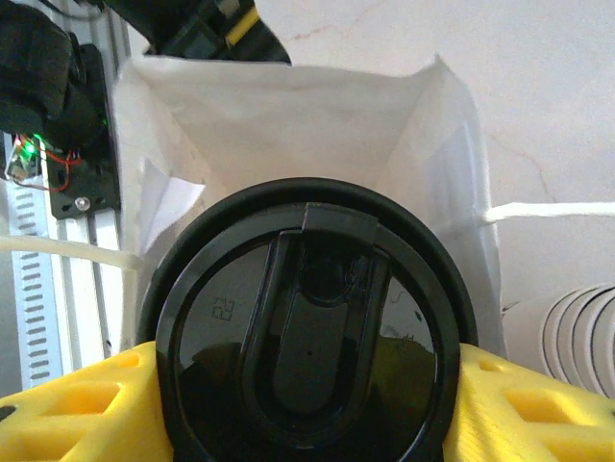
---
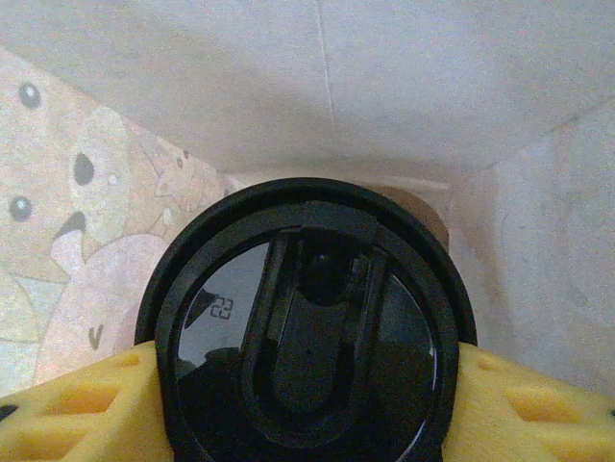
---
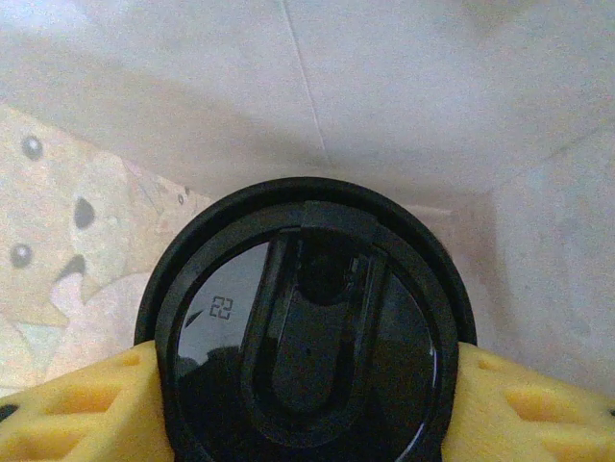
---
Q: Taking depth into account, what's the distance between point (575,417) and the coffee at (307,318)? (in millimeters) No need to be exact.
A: 50
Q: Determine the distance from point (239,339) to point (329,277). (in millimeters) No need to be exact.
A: 24
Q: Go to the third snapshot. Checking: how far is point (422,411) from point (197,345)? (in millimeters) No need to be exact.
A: 48
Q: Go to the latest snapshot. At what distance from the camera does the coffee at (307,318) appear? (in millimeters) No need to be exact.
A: 82
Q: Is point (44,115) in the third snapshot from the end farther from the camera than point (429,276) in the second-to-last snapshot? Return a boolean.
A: True
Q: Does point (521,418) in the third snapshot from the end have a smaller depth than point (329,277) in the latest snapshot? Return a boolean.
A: True
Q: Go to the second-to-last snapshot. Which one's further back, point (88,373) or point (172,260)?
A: point (172,260)
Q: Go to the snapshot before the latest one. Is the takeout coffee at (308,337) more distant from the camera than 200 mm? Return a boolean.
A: False
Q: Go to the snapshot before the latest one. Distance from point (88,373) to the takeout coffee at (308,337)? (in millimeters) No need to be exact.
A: 43
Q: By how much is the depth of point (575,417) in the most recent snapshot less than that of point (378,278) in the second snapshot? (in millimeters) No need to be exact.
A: 21
